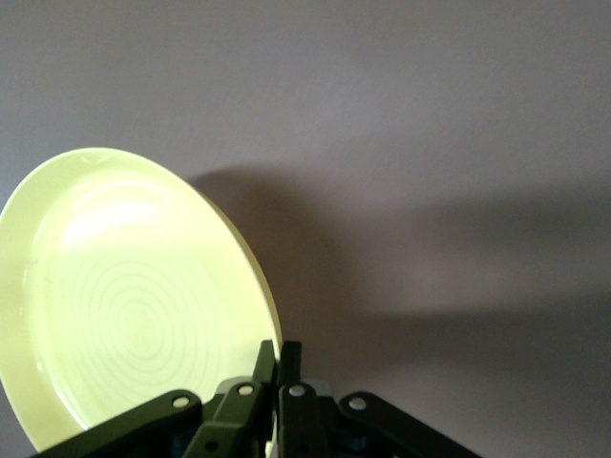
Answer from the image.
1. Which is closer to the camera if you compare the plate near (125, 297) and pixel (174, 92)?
plate near (125, 297)
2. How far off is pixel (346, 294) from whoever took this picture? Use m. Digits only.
0.230
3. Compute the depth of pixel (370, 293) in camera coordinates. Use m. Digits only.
0.225
